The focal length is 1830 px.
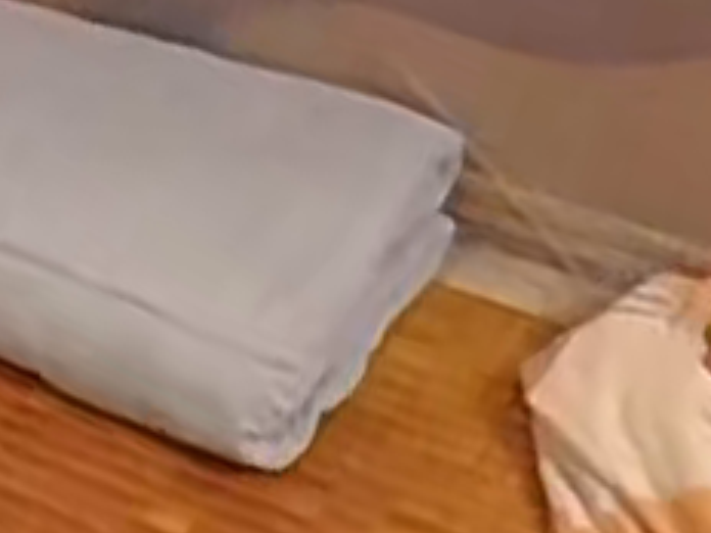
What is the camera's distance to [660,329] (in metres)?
1.382

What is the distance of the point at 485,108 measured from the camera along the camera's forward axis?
4.965 feet

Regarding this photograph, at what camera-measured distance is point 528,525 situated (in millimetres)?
1345

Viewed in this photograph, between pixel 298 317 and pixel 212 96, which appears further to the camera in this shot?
pixel 212 96

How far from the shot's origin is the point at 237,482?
1.364 meters

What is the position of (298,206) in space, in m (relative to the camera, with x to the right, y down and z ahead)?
(-0.050, -0.053, 1.622)

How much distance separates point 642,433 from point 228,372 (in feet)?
0.988

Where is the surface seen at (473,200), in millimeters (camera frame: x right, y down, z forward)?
(99, -56, 1578)

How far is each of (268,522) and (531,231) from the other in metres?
0.384

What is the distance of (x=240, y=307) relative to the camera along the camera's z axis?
1388 millimetres

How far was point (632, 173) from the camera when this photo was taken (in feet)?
4.961

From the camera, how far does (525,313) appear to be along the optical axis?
1.604 meters

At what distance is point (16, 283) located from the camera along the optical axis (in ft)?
4.618

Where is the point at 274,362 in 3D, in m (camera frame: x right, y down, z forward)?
(-0.060, 0.071, 1.352)

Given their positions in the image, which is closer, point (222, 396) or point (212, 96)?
point (222, 396)

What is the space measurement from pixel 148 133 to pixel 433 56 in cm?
28.2

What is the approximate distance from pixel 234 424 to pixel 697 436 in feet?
1.085

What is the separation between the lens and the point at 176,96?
1601 millimetres

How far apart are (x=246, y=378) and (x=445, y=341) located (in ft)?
0.785

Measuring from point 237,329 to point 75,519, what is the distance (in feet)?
0.611
